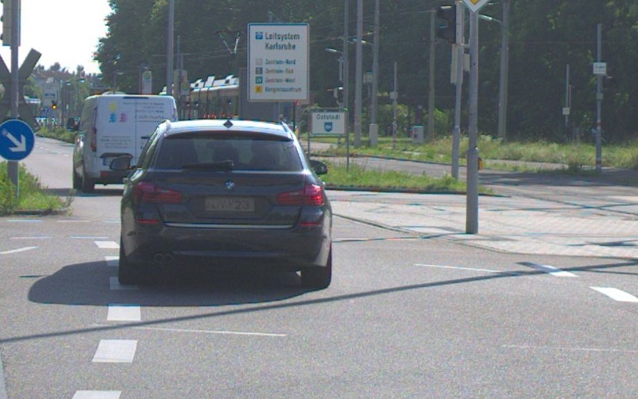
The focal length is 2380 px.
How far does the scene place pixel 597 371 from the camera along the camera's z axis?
1528 cm

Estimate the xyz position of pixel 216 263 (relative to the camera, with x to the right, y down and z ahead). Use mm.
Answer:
(-845, 523, 19544)

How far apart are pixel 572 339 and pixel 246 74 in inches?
2223

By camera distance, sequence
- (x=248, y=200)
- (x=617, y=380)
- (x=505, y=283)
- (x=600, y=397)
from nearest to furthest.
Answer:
(x=600, y=397), (x=617, y=380), (x=248, y=200), (x=505, y=283)

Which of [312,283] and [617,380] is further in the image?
[312,283]

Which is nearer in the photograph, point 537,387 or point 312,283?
point 537,387

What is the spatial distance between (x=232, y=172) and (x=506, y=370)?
4.98 meters

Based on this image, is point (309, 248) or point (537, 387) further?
point (309, 248)

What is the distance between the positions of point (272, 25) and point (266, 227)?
54534 mm

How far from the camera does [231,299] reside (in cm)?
2027

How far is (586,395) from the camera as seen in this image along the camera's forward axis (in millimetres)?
13888

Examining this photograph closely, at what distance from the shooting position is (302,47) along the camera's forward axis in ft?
242

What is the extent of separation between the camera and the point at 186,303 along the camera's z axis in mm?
19876

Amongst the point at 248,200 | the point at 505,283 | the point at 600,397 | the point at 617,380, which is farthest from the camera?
the point at 505,283

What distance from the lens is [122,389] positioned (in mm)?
13621

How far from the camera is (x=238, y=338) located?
16860mm

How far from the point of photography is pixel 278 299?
20.4 metres

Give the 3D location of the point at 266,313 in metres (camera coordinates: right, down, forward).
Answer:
(-0.41, 0.89, 18.81)

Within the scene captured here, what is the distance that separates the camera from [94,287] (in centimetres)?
2131

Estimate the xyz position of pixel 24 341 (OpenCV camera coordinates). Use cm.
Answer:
(-203, 97, 1641)

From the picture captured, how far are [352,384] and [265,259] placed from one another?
5511 millimetres

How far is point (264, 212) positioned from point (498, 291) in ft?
9.67

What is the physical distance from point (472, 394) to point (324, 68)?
60.2 metres
